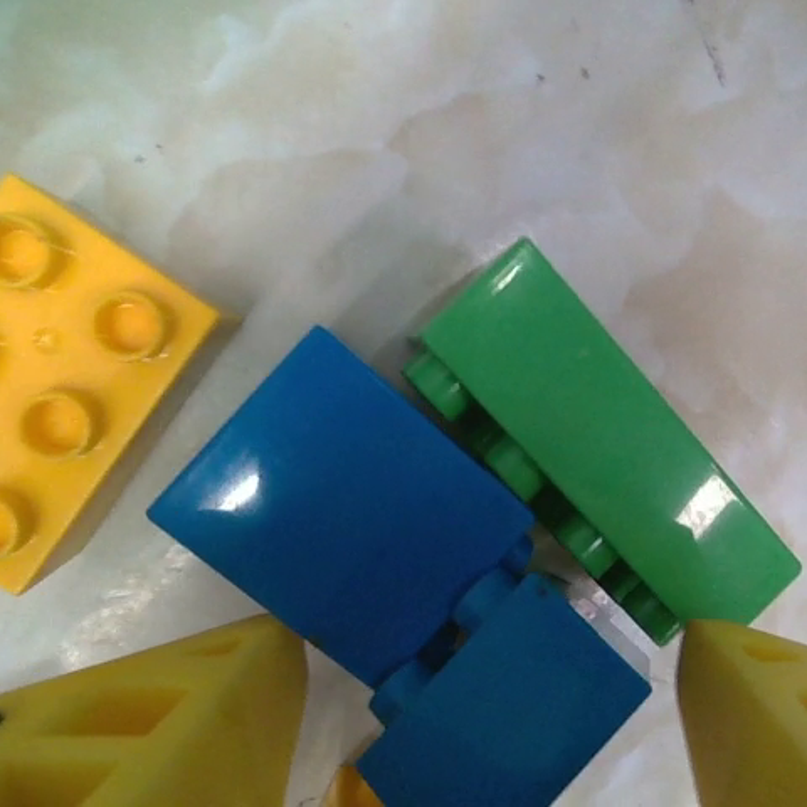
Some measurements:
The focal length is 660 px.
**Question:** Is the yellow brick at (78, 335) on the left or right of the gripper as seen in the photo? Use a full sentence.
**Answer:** With the gripper as reference, the yellow brick at (78, 335) sits to the left.

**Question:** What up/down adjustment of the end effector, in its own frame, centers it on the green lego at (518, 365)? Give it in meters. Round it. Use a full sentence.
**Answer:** The gripper's vertical error to the green lego at (518, 365), expressed in its own frame, is 0.04 meters up.

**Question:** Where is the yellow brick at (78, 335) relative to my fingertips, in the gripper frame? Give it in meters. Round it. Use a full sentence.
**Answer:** The hand-frame displacement from the fingertips to the yellow brick at (78, 335) is 0.06 meters to the left, 0.04 meters up and 0.01 meters forward.

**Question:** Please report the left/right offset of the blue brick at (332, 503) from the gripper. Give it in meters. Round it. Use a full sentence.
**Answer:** The lateral shift required before the jaws line up with the blue brick at (332, 503) is 0.02 meters to the left.

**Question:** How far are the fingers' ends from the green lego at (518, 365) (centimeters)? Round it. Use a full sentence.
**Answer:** From the end effector fingertips to the green lego at (518, 365) it is 4 centimeters.

